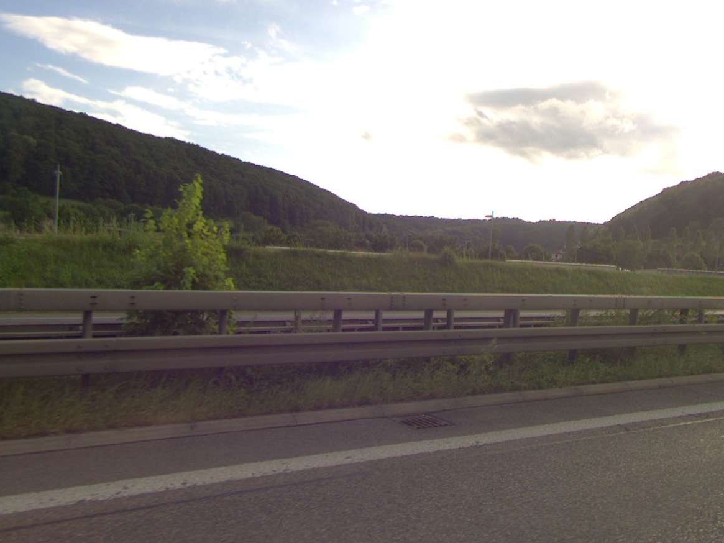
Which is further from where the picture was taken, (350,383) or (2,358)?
(350,383)

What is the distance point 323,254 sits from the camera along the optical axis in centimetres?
3176

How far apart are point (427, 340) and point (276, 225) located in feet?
243

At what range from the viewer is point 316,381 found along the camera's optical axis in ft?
22.2

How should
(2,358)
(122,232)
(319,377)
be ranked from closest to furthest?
1. (2,358)
2. (319,377)
3. (122,232)

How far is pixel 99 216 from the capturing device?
88.9 ft

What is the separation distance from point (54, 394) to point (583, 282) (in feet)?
124

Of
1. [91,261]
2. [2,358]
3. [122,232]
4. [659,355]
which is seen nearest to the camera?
[2,358]

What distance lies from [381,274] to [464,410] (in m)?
25.5

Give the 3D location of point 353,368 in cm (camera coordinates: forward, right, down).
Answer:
(732, -10, 111)

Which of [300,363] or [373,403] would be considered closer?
[373,403]

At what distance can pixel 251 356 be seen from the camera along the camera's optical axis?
20.4ft

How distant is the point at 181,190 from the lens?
733cm

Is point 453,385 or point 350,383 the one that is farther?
point 453,385

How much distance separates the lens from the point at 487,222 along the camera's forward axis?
4753 centimetres

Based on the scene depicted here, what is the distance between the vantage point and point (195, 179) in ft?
23.8

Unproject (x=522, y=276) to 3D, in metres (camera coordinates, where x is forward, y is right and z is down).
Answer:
(37.30, 9.91, 0.27)

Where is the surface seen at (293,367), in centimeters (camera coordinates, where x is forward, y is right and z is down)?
(710, -79, 107)

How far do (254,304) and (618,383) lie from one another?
5.21 metres

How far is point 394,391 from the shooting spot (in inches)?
274

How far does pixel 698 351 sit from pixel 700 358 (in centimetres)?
75

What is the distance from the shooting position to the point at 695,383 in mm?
8803

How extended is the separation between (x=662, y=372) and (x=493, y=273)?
27501 millimetres
